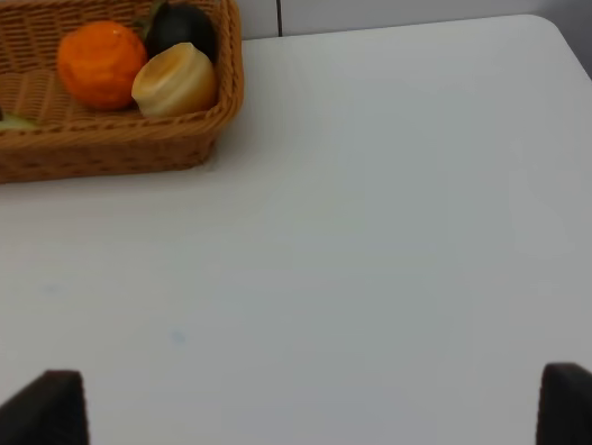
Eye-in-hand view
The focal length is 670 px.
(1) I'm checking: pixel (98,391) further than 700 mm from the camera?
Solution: Nope
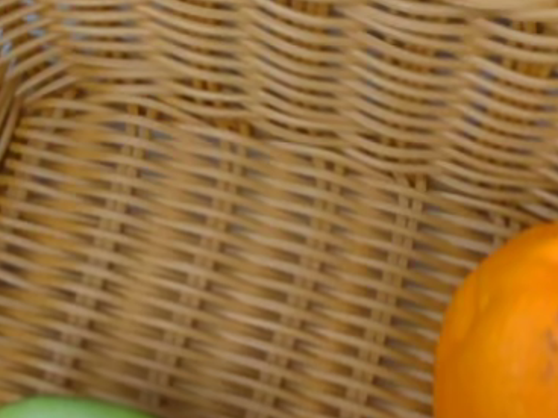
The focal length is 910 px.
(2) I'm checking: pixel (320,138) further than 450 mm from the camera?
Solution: Nope
